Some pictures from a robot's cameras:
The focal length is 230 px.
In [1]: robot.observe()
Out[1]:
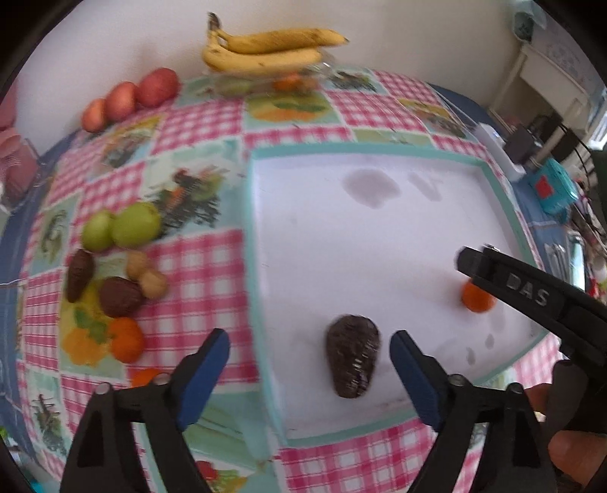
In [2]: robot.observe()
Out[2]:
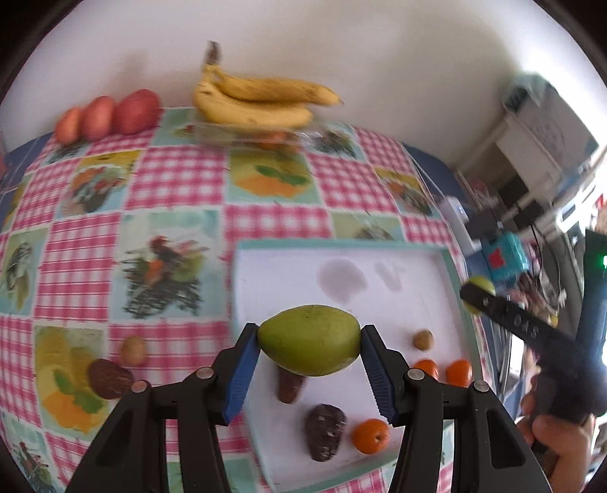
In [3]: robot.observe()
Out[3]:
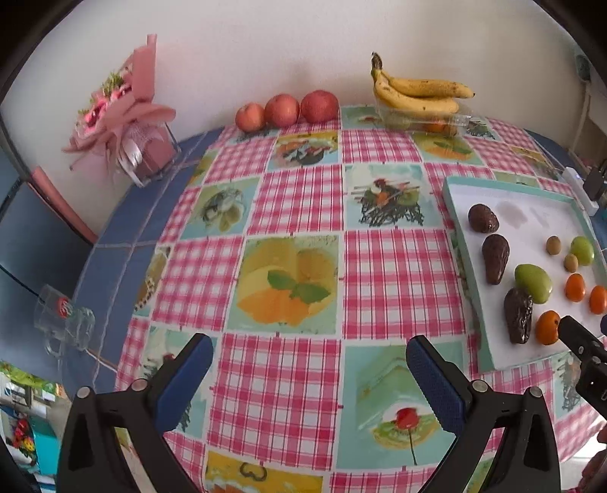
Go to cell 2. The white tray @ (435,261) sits 12 inches from the camera.
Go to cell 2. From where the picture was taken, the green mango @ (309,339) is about 4 inches away.
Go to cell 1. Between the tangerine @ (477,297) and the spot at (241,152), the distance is 10 inches.
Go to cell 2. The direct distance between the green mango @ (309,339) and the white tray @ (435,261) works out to 11 inches.
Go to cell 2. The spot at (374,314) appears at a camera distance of 9 inches.
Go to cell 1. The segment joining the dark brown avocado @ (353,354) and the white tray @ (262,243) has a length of 4 inches.
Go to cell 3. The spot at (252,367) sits 8 inches from the camera.
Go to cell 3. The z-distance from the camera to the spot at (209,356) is 4 inches.
